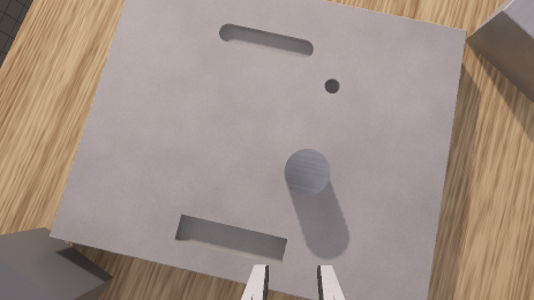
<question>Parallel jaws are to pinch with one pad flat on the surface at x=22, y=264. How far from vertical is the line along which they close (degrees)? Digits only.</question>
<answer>90</answer>
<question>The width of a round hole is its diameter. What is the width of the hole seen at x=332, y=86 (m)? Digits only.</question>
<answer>0.008</answer>
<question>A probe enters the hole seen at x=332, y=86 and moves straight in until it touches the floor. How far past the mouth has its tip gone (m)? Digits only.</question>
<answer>0.007</answer>
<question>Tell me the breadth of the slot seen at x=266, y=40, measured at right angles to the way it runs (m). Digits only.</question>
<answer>0.010</answer>
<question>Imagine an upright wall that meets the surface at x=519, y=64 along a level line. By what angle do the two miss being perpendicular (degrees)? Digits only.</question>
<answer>90</answer>
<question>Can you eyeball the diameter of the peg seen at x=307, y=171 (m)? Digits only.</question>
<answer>0.020</answer>
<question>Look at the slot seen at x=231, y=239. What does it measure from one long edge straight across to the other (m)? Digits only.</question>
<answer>0.012</answer>
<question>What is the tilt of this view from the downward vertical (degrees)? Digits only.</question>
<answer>6</answer>
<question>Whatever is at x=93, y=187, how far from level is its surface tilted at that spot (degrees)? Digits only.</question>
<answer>0</answer>
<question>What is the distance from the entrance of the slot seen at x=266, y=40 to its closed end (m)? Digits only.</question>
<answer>0.005</answer>
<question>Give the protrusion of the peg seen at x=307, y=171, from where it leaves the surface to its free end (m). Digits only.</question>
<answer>0.016</answer>
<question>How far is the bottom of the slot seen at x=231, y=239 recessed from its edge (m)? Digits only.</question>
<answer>0.007</answer>
